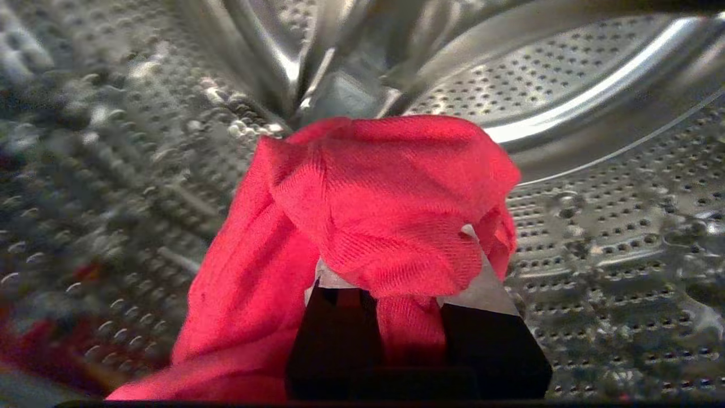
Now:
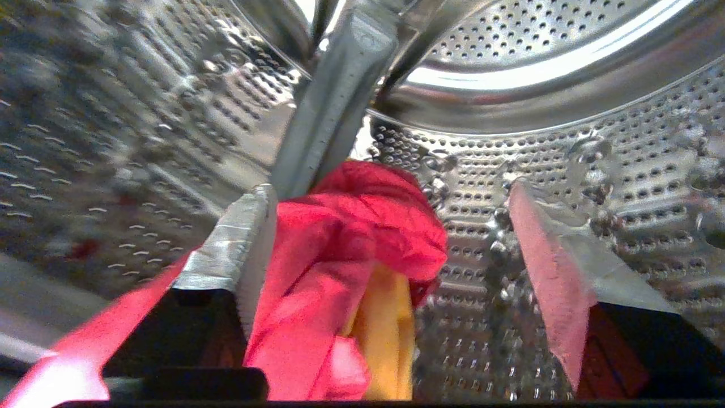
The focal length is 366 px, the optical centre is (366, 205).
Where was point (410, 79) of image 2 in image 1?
hidden
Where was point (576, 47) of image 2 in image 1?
[539, 108]
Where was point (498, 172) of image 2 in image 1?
hidden
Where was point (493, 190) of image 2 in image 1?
hidden
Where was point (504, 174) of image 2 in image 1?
hidden
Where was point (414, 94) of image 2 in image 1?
hidden
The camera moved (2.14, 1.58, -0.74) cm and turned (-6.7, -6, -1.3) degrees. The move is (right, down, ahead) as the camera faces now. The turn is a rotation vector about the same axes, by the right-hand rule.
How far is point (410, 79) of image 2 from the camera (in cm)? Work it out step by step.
Same point in image 1: hidden, so can't triangulate
Estimated depth ≈ 49.0 cm
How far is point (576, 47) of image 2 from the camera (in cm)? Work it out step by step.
Same point in image 1: (539, 108)
Lens distortion: small
With the camera's turn undone = (539, 108) rotated by (6.7, 6, 1.3) degrees = (600, 58)
Parallax in x = 600 - 576 = 24 px
Pixels from centre = 600 - 366 = 234 px
Depth = (focal length · move right - pixels from centre · move ahead) / parallax = (366 · 2.14 - 234 · (-0.74)) / 24 = (783.24 - (-173.16)) / 24 = 956.4 / 24 = 39.9 cm
